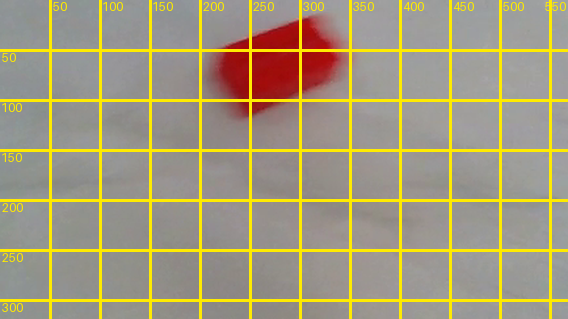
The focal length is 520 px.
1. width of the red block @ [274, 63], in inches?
1.3
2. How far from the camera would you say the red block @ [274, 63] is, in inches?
10.1
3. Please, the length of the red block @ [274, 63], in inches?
2.5
